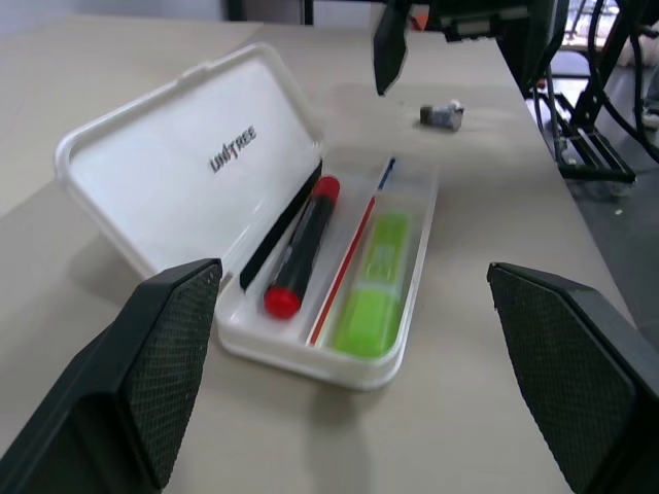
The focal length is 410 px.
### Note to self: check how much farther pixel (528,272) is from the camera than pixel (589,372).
2.4 centimeters

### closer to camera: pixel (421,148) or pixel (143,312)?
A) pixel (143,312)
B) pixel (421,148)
A

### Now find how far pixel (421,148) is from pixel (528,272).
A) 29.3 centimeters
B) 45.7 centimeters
A

